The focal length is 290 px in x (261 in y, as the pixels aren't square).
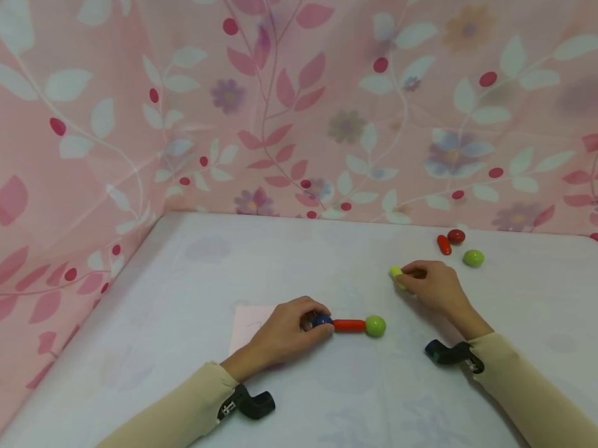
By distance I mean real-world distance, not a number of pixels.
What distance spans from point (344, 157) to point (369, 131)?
0.07 m

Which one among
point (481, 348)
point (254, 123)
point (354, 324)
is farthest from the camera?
point (254, 123)

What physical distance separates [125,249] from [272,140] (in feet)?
1.29

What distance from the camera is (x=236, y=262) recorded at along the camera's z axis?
0.60 m

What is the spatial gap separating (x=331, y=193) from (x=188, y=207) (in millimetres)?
364

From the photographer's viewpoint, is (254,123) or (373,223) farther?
(373,223)

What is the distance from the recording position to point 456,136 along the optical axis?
1.773 feet

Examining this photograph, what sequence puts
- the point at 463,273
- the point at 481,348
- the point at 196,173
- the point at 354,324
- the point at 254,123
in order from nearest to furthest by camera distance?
the point at 481,348 < the point at 354,324 < the point at 254,123 < the point at 463,273 < the point at 196,173

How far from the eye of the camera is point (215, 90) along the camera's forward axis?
53.9 centimetres

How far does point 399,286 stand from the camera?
21.31 inches

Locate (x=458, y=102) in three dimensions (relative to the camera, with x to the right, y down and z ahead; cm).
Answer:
(27.2, -23.1, 50.4)

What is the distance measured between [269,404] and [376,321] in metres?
0.21

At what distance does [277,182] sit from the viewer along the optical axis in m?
0.65

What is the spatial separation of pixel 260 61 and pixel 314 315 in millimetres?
485

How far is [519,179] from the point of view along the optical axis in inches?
22.83

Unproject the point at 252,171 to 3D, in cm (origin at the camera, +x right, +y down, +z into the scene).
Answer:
(-10.1, -12.6, 63.3)

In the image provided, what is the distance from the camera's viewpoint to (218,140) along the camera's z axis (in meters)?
0.60

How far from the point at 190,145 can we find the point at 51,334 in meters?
0.43

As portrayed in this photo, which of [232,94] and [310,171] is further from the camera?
[310,171]

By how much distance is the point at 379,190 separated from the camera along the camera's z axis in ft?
2.10

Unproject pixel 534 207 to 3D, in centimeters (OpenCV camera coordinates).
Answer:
(49.5, -3.9, 62.0)

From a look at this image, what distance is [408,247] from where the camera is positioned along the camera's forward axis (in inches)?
25.18

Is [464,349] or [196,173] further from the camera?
[196,173]
